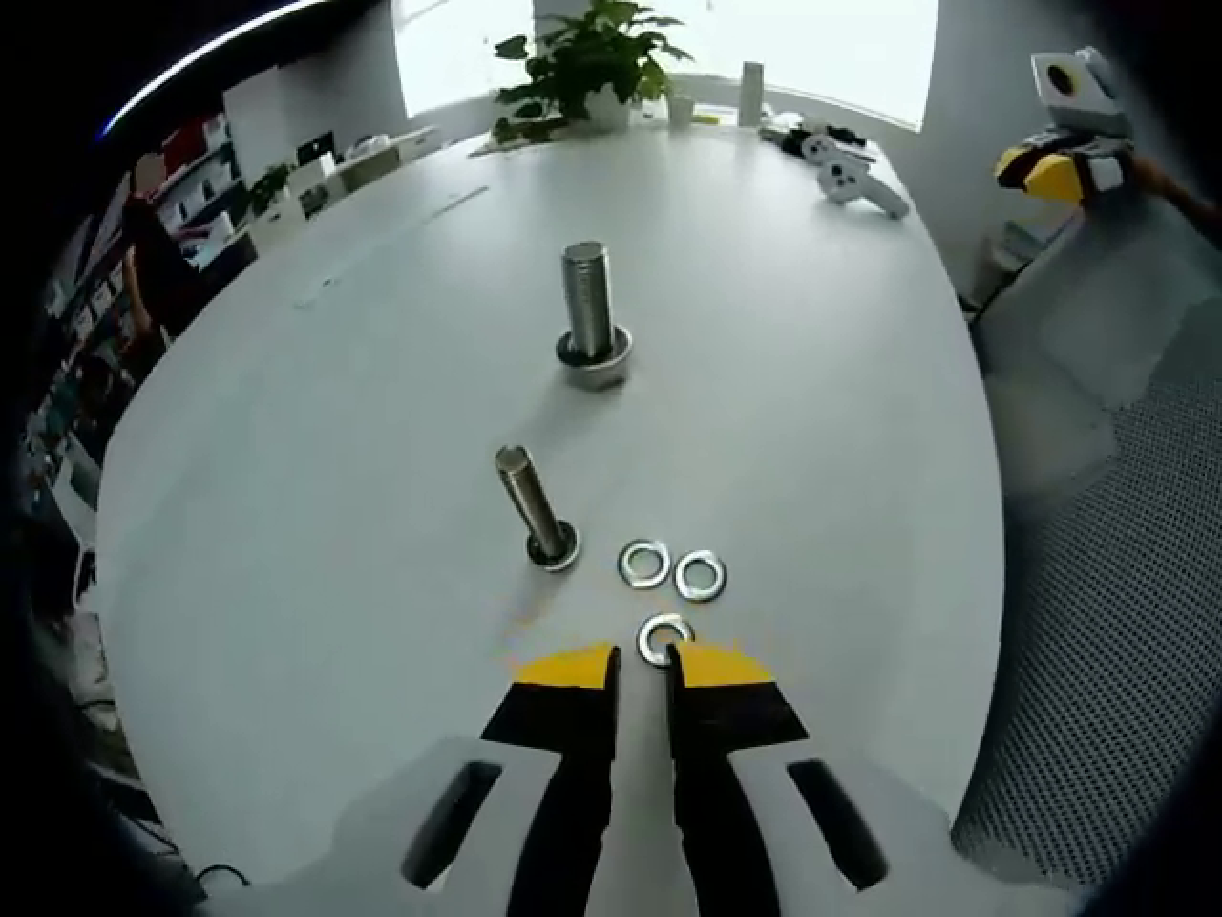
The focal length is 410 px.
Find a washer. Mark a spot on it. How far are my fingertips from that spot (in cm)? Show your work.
Where the fingertips would meet: pixel (627, 622), depth ≈ 12.4 cm
Washer: pixel (697, 593), depth ≈ 13.8 cm
Forward = object depth - fingertip depth = 13.8 - 12.4 = 1.4 cm
Right of the fingertips ≈ 2.5 cm
Down from the fingertips ≈ -0.5 cm
Distance = √(forward² + right² + down²) = √(1.4² + 2.5² + (-0.5)²) = 2.9 cm
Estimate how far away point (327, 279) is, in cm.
32.2
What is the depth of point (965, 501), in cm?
15.3
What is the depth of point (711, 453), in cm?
17.3
